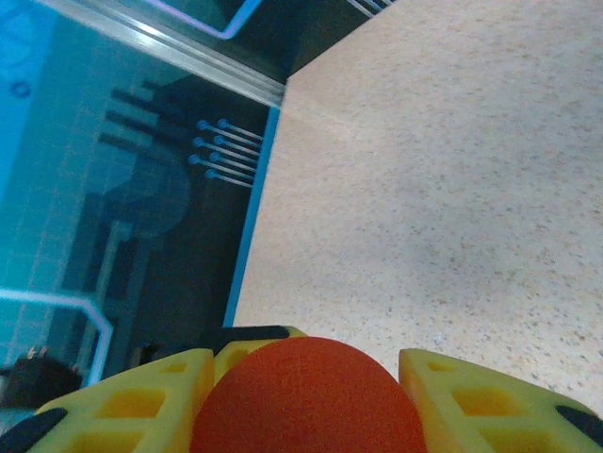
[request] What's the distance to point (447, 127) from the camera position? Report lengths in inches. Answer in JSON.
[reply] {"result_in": 14.6}
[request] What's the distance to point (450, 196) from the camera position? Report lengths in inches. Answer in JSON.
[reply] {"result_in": 13.7}
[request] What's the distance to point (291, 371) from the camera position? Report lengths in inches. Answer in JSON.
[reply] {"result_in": 3.1}
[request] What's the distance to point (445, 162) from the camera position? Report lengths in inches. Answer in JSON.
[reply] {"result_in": 14.3}
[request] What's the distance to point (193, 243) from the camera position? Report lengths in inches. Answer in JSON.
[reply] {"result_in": 29.2}
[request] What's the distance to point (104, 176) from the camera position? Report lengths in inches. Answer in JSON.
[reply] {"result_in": 25.9}
